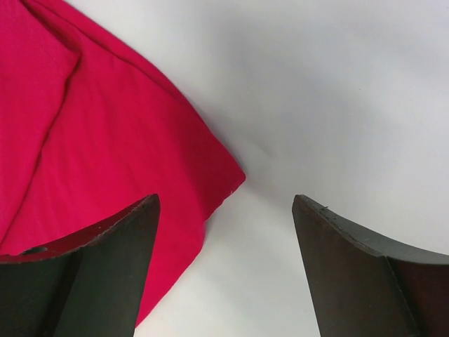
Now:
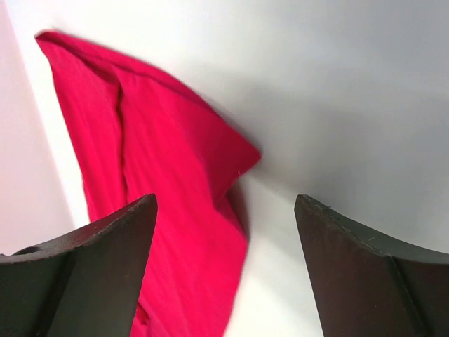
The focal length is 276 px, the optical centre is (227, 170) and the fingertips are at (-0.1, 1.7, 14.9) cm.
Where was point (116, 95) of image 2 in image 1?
[73, 65]
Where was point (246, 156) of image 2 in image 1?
[231, 175]
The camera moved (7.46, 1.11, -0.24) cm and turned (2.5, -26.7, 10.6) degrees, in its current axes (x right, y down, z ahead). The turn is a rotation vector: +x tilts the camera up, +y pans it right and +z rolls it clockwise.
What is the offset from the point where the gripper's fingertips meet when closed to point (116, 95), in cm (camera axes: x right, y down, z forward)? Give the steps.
In image 1: (73, 65)
Lens distortion: small
Corrected for the turn = (73, 65) rotated by (-2.5, 26.7, -10.6) degrees = (203, 106)
Parallax in x = 203 − 116 = 87 px
Pixels from centre = 203 − 227 = -24 px
Depth = (focal length × move right − pixels from centre × move ahead) / parallax = (276 × 7.46 − (-24) × (-0.24)) / 87 = (2058.96 − 5.76) / 87 = 2053.2 / 87 = 23.6 cm
Right of the camera ≈ -9.7 cm
Down from the camera ≈ -6.5 cm
From the fingertips = (right, down, depth) − fingertips = (-9.7, -6.5, 23.6) − (-0.1, 1.7, 14.9) = (-9.6, -8.2, 8.7) cm
Between the fingers? no
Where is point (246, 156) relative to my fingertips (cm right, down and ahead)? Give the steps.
In image 1: (231, 175)
Lens distortion: small
Corrected for the turn = (231, 175) rotated by (-2.5, 26.7, -10.6) degrees = (372, 175)
Parallax in x = 372 − 246 = 126 px
Pixels from centre = 372 − 227 = 145 px
Depth = (focal length × move right − pixels from centre × move ahead) / parallax = (276 × 7.46 − 145 × (-0.24)) / 126 = (2058.96 − (-34.8)) / 126 = 2093.76 / 126 = 16.6 cm
Right of the camera = (x − centre x) × depth / focal length = (246 − 227) × 16.6 / 276 = 1.1 cm
Down from the camera = (y − centre y) × depth / focal length = (156 − 170) × 16.6 / 276 = -0.8 cm
From the fingertips = (right, down, depth) − fingertips = (1.1, -0.8, 16.6) − (-0.1, 1.7, 14.9) = (1.2, -2.5, 1.7) cm
Between the fingers? no
